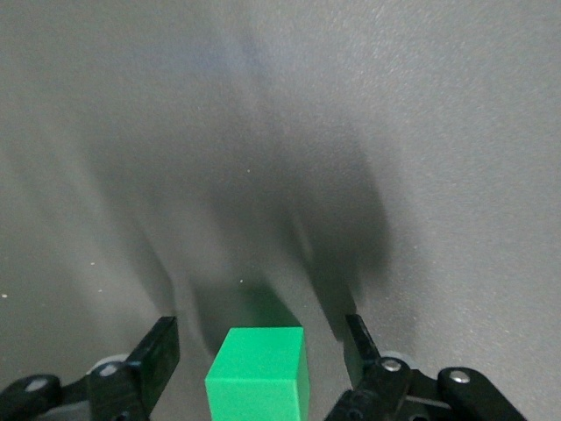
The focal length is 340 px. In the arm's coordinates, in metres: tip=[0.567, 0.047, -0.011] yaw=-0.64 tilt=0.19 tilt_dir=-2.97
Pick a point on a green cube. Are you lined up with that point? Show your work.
Green cube: pixel (258, 381)
Going straight down, the gripper lands at: (261, 342)
Error right in the picture ≈ 0.007 m
Error up in the picture ≈ 0.011 m, ignoring height (the point only appears below the landing spot because of the viewpoint)
Picture right, in the arm's axes = (cos(yaw), sin(yaw)) = (cos(-0.64), sin(-0.64)) = (0.802, -0.597)
Picture up, in the arm's axes = (-sin(yaw), cos(yaw)) = (0.597, 0.802)
Move = error right · picture right + error up · picture up = 0.007 · (0.802, -0.597) + 0.011 · (0.597, 0.802) = (0.012, 0.005) m
Goal = tip + move = (0.567, 0.047) + (0.012, 0.005) = (0.579, 0.052) m
Distance to move = √(0.012² + 0.005²) = 0.013 m
Lined up (within 0.02 m)? 0.013 < 0.02, so yes
